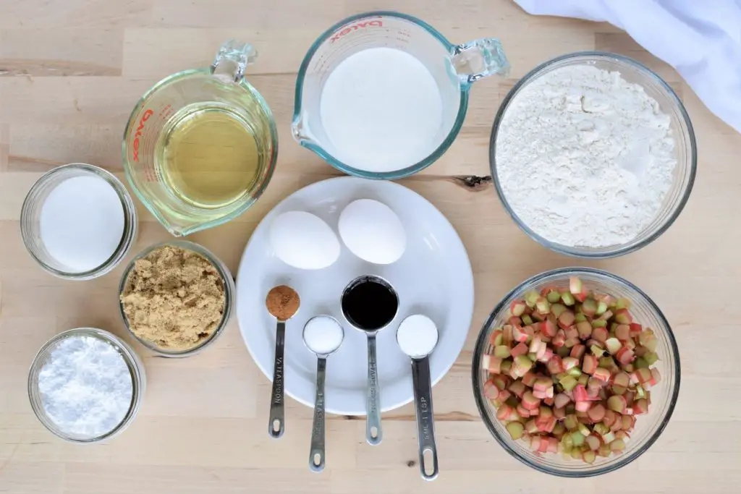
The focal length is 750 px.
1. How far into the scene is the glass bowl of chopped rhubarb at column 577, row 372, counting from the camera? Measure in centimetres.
~56.2 centimetres
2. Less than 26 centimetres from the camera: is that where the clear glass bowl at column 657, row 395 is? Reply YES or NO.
NO
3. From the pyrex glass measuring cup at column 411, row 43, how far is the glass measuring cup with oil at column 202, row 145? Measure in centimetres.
~18.8 centimetres
